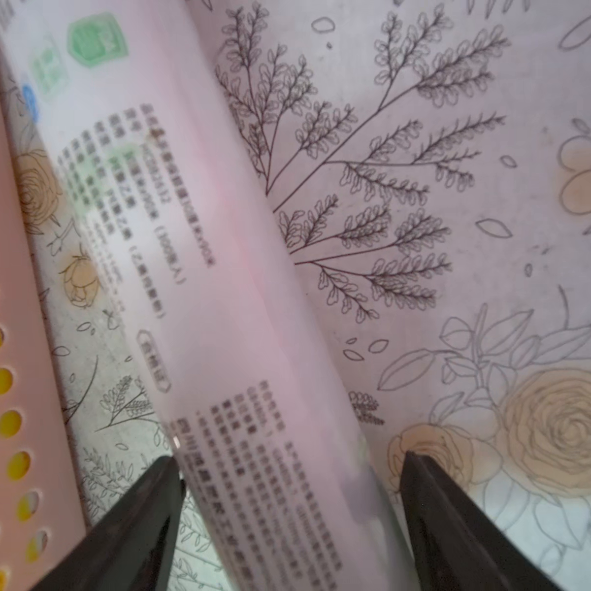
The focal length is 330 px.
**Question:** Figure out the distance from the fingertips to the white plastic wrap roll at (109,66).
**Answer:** 110 millimetres

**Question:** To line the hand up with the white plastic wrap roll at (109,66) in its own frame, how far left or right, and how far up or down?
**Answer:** left by 43 millimetres, then up by 97 millimetres

